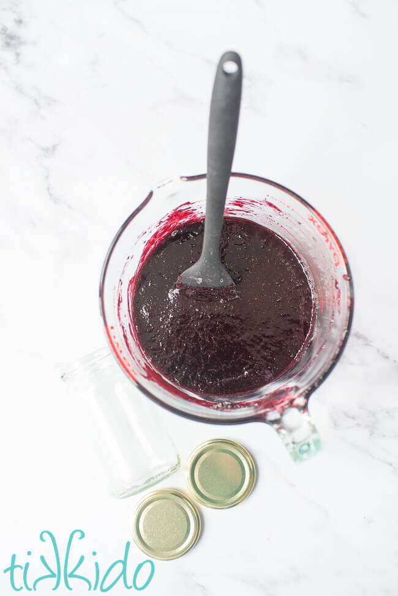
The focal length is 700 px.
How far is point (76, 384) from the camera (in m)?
0.63
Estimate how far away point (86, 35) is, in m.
0.65
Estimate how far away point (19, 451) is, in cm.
65.1
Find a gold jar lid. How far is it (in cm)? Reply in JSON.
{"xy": [166, 524], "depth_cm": 64.5}
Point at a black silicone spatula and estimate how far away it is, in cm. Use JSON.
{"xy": [217, 185], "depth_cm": 44.5}
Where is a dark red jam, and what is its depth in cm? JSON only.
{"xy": [219, 323], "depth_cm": 55.1}
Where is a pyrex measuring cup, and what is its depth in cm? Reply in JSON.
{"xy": [318, 271], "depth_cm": 56.6}
